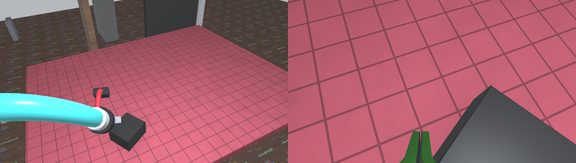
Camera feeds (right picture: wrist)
est. distance the surface at (365,48) to the box located at (503,135):
17.7cm.
the surface at (288,96) vs the box located at (503,135) nearer camera:
The box located at (503,135).
camera range to the surface at (450,115):
16.9cm.
the surface at (399,108) camera range:
16.9cm.
the surface at (365,48) camera range:
19.4cm.
farthest of the surface at (512,120) and the surface at (555,97):
The surface at (555,97).
the surface at (523,92) observed depth:
18.4cm.
